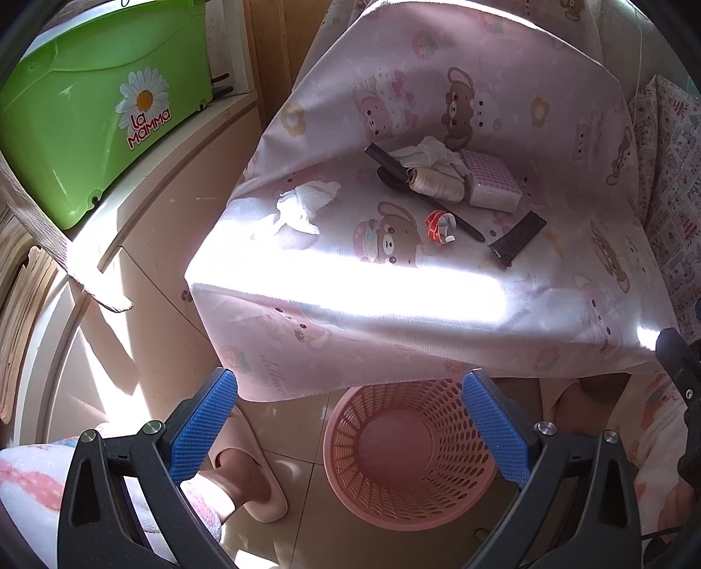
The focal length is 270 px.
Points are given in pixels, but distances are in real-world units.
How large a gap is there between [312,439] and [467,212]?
19.52 inches

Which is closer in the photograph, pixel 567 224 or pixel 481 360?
pixel 481 360

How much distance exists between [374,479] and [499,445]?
477 millimetres

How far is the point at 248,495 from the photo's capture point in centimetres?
33.0

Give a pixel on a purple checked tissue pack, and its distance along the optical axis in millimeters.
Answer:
[491,182], 207 millimeters

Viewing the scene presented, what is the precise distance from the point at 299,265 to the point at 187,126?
388 mm

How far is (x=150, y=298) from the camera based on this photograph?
1.005 ft

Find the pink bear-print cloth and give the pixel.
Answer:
(548, 110)

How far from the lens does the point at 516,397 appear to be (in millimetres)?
506

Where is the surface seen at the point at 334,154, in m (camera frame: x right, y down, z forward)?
(-0.013, -0.131, 0.231)

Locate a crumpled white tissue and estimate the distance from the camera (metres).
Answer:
[302, 206], 0.204 metres

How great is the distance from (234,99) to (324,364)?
0.526m

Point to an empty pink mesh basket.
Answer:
[408, 455]

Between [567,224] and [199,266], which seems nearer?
[199,266]

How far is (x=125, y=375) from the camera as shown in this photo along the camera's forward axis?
25.8 centimetres

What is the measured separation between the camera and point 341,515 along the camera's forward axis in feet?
1.309

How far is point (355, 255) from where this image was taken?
0.630 ft

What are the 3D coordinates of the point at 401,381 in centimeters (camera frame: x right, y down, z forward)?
(5.1, 8.5, 24.5)

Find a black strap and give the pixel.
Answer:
(517, 239)

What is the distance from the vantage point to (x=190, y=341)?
16.38 inches

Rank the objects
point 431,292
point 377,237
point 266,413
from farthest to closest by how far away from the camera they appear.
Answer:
point 266,413 → point 377,237 → point 431,292

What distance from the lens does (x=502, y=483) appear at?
1.328ft

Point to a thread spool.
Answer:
(436, 186)
